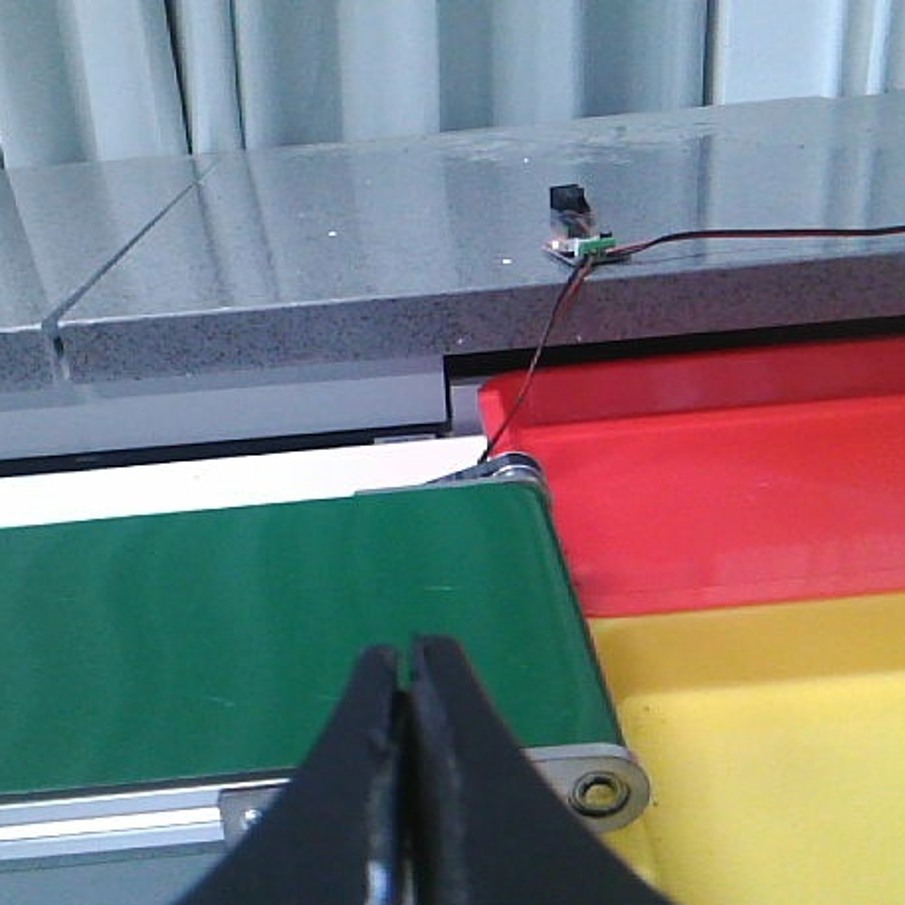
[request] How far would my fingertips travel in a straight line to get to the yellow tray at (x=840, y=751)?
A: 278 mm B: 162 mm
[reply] A
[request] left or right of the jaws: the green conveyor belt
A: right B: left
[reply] B
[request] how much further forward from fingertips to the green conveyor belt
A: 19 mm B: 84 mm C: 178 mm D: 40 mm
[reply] C
